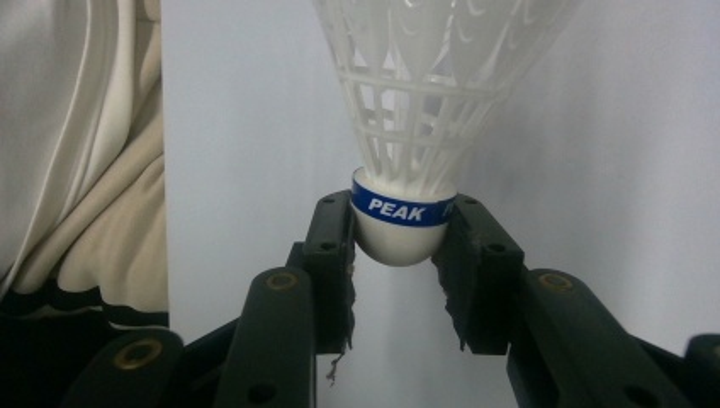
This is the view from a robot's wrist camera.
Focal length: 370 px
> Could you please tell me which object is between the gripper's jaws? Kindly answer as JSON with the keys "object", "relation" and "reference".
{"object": "shuttlecock", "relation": "between", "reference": "gripper jaws"}
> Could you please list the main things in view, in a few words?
A shuttlecock, black gripper jaws, a white surface and cream fabric.
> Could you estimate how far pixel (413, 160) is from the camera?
approximately 65 millimeters
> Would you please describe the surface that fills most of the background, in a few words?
A plain, smooth white surface.
